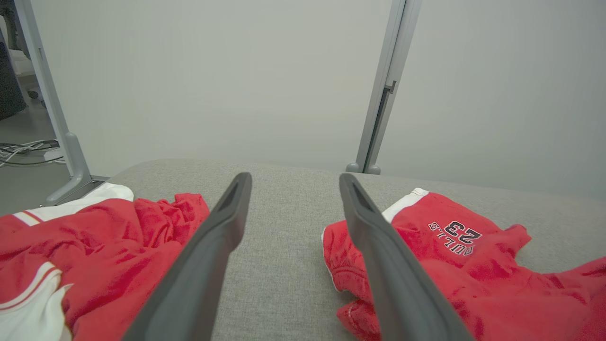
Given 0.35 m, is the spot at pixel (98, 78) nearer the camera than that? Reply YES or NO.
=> NO
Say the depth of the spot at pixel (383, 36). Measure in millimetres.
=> 593 mm
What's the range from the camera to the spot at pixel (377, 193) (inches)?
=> 15.0 in
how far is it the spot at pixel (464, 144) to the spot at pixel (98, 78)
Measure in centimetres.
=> 116.0 cm
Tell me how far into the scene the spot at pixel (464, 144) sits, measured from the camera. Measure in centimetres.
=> 71.7 cm
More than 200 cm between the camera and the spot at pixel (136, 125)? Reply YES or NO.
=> NO
